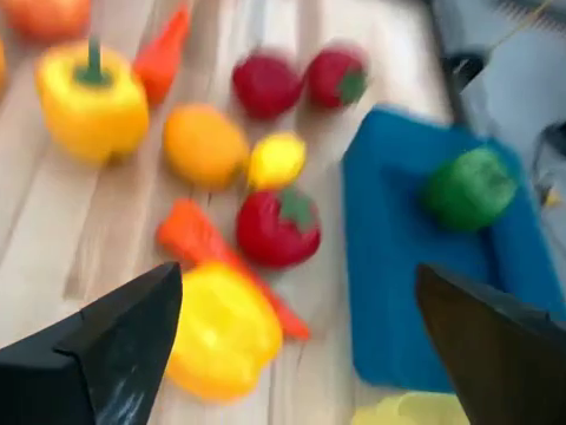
Q: dist the spot at (484, 180) to the spot at (436, 324)? In millimeters, please. Roughly is fine. Digits only.
A: 312
Q: The spot at (484, 180) is it farther from camera than the spot at (183, 266)? Yes or no?
A: yes
Q: need distance the spot at (234, 161) to the spot at (183, 266)
In millimeters, please. Roughly is fine. Digits only.
A: 94
Q: From the viewpoint of this shot, is the spot at (418, 206) under 200 millimetres away? Yes or no?
A: no
Q: How far away from the viewer does the spot at (211, 266) sit? In millimeters, please. Roughly is fine. Digits only.
A: 246
Q: hey which is further back, the spot at (234, 161) or the spot at (436, 324)
A: spot at (234, 161)
Q: Does the spot at (111, 229) fall at a range of less than 100 millimetres from the camera? Yes or no?
A: no
